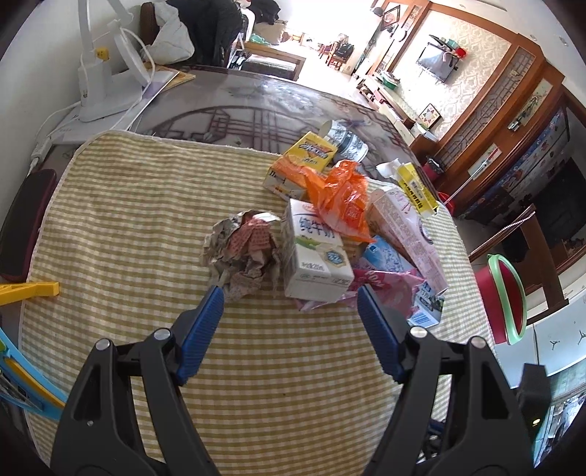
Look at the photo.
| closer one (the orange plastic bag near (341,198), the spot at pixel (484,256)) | the orange plastic bag near (341,198) |
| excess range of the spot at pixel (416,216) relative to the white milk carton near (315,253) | 82 millimeters |
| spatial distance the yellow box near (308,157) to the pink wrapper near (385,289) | 202 millimeters |
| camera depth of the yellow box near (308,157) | 307 millimeters |
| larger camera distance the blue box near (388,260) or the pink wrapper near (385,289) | the blue box |
